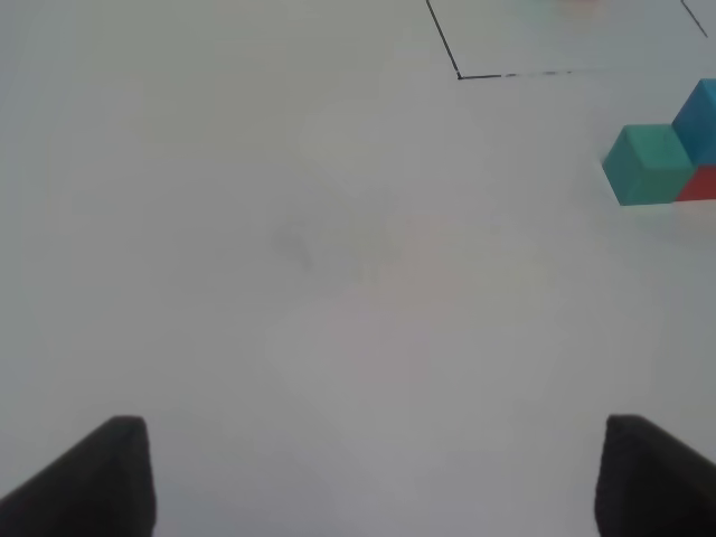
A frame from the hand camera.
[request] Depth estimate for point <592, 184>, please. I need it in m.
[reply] 0.489
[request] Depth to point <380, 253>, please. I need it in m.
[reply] 0.435
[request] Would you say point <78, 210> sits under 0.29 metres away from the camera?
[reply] No.
